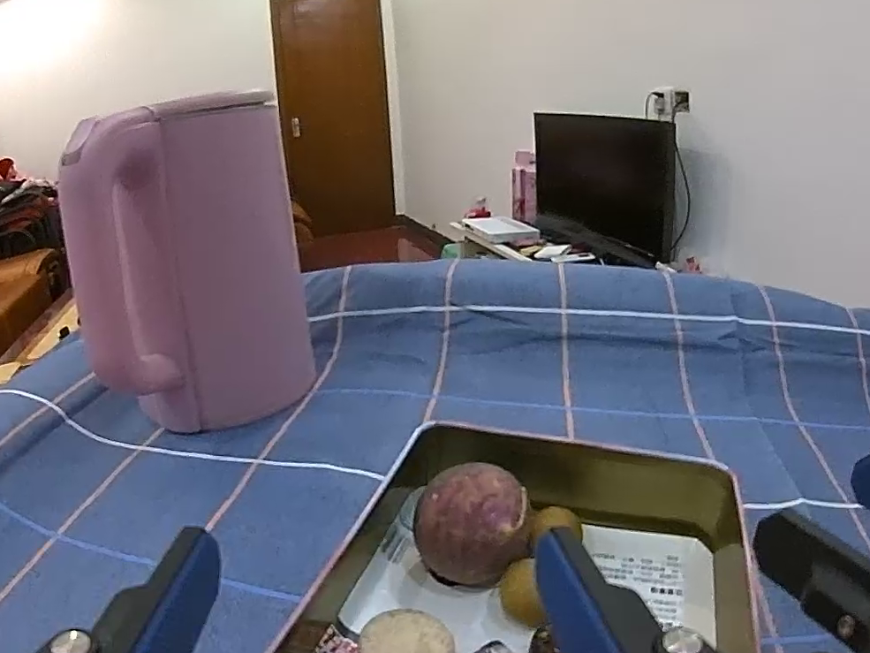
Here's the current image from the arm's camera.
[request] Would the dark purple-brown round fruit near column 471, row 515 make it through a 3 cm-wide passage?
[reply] Nope.
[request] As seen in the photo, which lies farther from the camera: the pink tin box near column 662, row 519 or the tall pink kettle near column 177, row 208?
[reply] tall pink kettle
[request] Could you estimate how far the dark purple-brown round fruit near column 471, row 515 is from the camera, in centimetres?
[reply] 20.0
